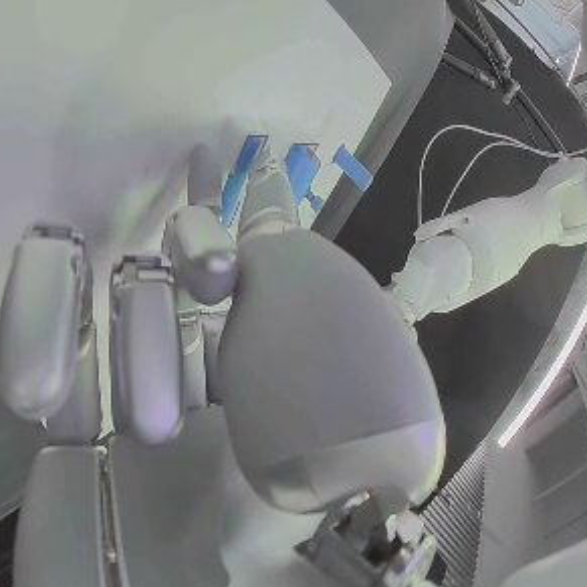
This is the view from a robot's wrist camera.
<question>How far into the scene is point (176,172), counting from the camera (cm)? Round it.</question>
<answer>11 cm</answer>
<question>Quick one: depth of point (99,97) (cm)? Round it.</question>
<answer>6 cm</answer>
<question>From the camera, how far is point (105,61) (cm)? Round it.</question>
<answer>5 cm</answer>
